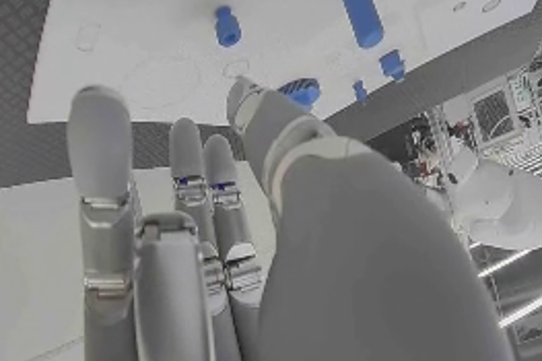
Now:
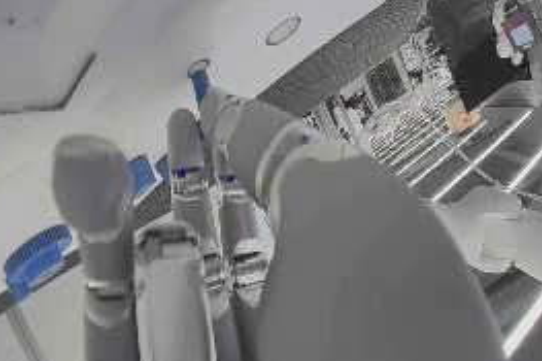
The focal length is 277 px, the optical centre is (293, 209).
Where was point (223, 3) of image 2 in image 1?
out of view
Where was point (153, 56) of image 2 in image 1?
out of view
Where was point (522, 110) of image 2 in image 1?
out of view
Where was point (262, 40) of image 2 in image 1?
[479, 7]
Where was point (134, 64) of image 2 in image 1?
out of view
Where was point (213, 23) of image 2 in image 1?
out of view
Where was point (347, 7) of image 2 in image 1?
[514, 6]
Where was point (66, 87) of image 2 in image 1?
out of view
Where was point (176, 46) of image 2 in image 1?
out of view
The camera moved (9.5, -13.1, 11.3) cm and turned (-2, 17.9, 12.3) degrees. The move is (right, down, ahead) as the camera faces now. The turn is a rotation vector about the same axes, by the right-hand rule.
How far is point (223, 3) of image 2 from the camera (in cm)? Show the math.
Match in image 1: out of view, so can't triangulate
Depth ≈ 9.0 cm
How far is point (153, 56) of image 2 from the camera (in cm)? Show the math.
Match in image 1: out of view, so can't triangulate
Depth ≈ 9.0 cm
